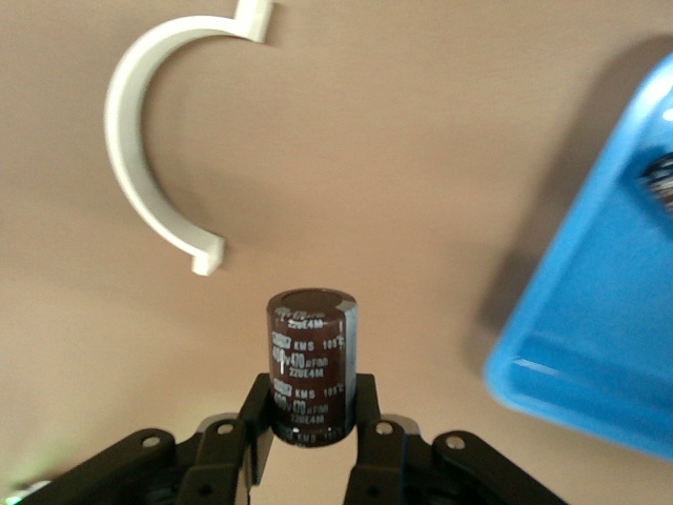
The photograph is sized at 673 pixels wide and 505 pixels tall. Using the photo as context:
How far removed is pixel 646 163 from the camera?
0.826 feet

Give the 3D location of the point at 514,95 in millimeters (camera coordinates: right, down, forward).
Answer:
(109, -101, 252)

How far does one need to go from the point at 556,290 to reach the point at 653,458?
18.8 centimetres

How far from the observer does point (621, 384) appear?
31.6cm

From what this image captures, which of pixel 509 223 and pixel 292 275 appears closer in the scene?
pixel 509 223

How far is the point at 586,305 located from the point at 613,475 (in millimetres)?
181

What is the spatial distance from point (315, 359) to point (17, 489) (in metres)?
0.67

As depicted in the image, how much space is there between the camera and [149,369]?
0.41m

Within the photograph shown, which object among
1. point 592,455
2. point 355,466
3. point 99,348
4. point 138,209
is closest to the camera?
point 355,466

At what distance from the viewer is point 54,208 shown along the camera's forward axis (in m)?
0.35

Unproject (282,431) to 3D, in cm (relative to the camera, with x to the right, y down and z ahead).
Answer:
(-1.9, 5.7, 13.3)

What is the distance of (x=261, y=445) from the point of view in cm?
13.2

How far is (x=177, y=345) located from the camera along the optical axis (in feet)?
1.28

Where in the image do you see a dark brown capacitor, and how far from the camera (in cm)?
[311,357], 12.2 cm

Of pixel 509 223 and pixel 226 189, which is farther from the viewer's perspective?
pixel 226 189

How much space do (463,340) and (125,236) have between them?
0.30m

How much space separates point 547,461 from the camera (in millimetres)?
366

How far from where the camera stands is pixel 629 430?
30.3cm
